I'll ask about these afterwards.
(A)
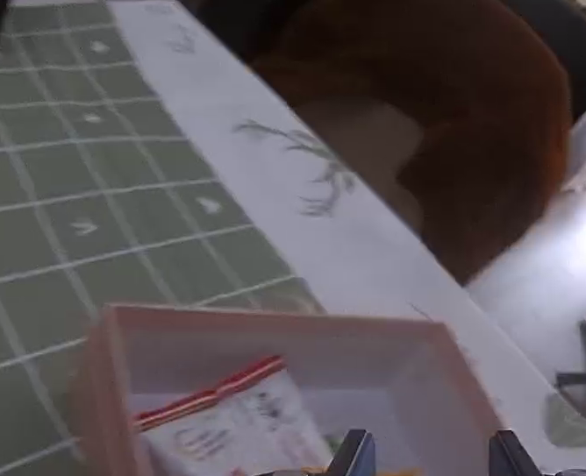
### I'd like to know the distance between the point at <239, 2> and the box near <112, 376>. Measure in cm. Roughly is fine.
224

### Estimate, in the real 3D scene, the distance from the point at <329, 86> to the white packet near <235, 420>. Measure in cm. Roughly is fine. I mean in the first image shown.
83

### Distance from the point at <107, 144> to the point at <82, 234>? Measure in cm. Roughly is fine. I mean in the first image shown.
9

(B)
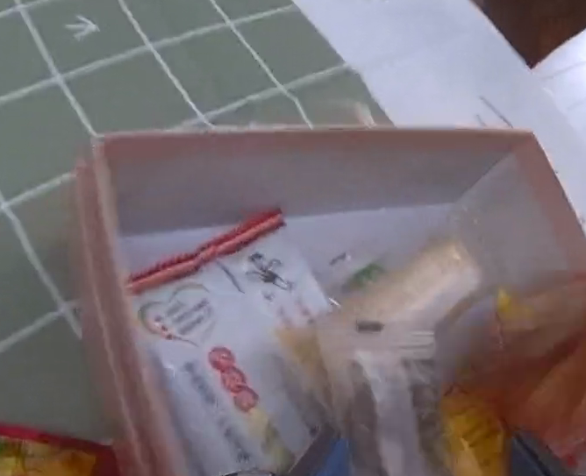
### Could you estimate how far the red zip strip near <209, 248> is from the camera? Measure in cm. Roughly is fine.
26

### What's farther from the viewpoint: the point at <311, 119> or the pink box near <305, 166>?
point at <311, 119>

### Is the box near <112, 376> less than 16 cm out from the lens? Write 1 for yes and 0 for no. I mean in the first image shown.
0

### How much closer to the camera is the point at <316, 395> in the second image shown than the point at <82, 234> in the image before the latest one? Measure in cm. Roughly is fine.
14

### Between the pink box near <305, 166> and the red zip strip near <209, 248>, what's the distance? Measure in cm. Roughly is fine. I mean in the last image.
5

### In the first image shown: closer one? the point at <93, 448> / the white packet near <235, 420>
point at <93, 448>

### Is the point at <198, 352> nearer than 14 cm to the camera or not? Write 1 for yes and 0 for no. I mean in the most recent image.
0

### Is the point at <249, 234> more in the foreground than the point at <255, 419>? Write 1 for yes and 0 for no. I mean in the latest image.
0

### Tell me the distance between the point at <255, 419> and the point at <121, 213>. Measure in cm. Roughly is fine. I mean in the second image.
9

